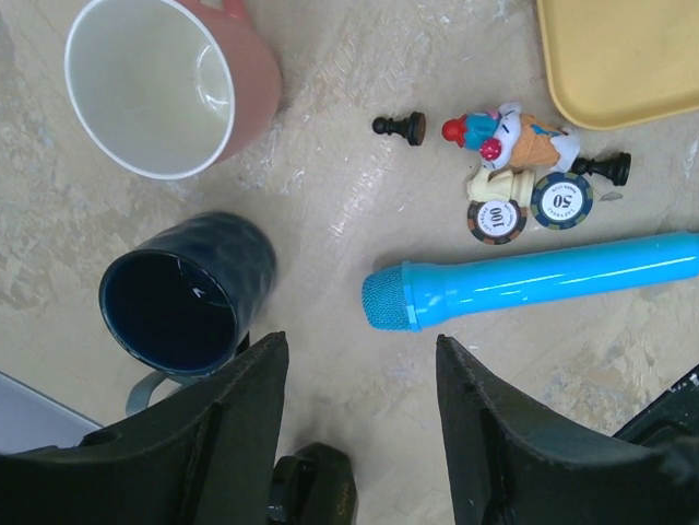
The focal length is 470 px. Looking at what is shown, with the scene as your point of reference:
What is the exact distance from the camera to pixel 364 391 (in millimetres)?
397

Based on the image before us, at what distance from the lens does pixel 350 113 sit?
307 millimetres

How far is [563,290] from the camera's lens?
29.2cm

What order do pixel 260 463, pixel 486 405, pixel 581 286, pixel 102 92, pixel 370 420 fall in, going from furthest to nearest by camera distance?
pixel 370 420
pixel 581 286
pixel 102 92
pixel 260 463
pixel 486 405

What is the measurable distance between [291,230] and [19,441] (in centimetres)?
37.5

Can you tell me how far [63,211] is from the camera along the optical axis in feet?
1.25

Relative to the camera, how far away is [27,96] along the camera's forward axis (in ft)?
1.14

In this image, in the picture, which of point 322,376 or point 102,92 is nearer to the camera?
point 102,92

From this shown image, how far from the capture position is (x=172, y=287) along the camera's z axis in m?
0.35

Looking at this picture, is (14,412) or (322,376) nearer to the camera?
(322,376)

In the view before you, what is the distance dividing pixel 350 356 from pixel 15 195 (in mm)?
289

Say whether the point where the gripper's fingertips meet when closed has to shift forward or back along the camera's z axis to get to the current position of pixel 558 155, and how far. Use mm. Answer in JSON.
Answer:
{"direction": "forward", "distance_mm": 119}

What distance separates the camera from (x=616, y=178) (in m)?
0.28

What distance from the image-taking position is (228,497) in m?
0.09

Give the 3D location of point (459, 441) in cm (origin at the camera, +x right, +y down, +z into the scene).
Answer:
(2.4, 3.8, 9.9)

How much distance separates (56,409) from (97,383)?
9.1cm

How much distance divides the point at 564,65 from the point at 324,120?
0.15m

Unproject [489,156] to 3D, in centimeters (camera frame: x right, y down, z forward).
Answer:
(7.8, -5.9, 25.6)

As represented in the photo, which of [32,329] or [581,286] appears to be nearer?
[581,286]

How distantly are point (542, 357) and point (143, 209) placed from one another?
324 millimetres

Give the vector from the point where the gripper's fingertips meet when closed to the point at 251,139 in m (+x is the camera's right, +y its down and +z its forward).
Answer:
(-0.057, -0.093, 0.115)

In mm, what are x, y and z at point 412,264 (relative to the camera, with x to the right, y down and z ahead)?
(43, 1, 318)

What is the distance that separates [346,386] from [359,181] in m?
0.18

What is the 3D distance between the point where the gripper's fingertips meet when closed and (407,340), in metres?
0.23

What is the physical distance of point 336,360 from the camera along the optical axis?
0.39 metres

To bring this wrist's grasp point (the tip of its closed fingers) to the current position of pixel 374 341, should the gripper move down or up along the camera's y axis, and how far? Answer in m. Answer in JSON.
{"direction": "down", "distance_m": 0.038}

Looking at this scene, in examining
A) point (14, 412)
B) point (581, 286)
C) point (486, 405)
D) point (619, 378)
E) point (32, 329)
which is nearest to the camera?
point (486, 405)
